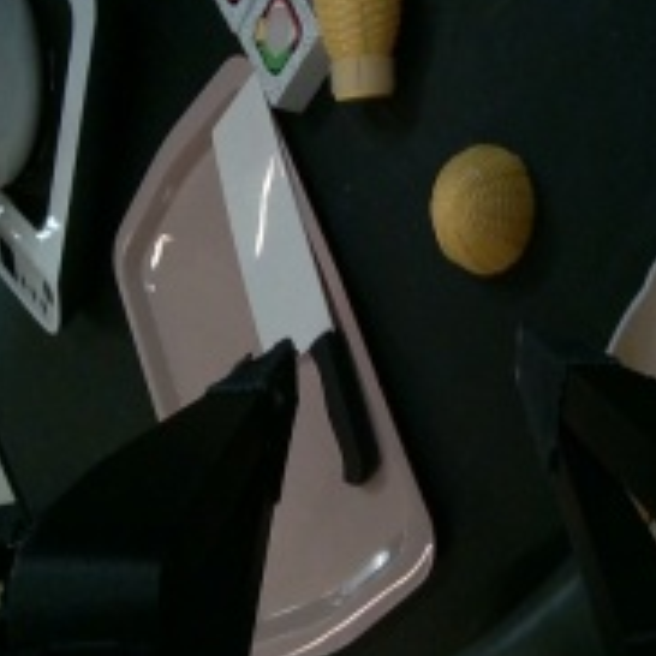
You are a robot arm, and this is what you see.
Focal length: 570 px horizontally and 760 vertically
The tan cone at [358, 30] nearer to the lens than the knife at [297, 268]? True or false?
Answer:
True
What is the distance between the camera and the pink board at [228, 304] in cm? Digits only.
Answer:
32.9
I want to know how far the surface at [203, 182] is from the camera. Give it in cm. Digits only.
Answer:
34.0
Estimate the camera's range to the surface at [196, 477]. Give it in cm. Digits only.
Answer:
8.8
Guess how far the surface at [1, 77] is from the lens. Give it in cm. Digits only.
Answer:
36.7
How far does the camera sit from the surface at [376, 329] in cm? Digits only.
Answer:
26.6
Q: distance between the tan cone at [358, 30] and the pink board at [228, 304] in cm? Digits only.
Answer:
14.2
